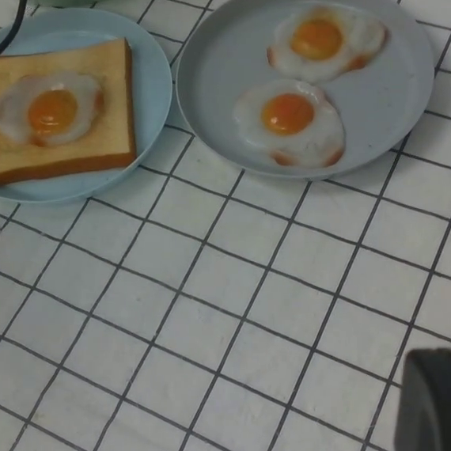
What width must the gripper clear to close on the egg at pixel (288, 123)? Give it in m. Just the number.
0.079
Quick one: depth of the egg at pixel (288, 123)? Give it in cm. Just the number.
52.4
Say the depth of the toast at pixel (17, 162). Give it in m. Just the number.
0.537
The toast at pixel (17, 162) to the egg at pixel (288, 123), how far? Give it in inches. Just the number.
8.0
